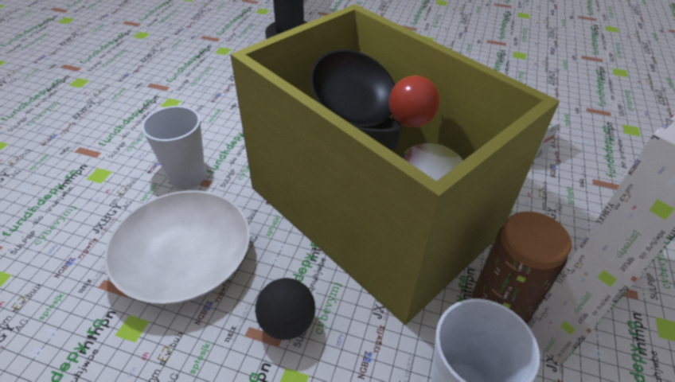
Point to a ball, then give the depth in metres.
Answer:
(285, 309), 0.476 metres

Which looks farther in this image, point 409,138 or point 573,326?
point 409,138

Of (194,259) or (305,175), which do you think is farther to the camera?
(194,259)

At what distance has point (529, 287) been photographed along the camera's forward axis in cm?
46.3

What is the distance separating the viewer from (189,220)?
0.624 meters

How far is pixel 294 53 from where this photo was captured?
22.68 inches

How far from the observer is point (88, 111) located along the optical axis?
80.4cm

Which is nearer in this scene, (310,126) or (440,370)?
(440,370)

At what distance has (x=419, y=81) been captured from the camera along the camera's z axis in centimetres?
52.0

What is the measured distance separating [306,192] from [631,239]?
0.331 m

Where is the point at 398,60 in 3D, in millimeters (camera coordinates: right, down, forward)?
(79, -170, 595)

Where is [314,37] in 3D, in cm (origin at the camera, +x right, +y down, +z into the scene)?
(-3.0, -19.5, 58.5)

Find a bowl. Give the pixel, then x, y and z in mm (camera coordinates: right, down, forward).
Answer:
[177, 247], at (-209, 73, 600)

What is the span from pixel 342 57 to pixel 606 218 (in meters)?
0.352

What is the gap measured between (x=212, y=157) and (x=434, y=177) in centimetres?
36.9

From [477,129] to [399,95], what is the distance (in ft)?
0.356

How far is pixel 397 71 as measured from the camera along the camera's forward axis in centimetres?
60.6

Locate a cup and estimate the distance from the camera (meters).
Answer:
[179, 150], 0.616 meters

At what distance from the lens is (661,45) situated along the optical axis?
100.8cm

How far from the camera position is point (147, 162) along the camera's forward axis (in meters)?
0.716
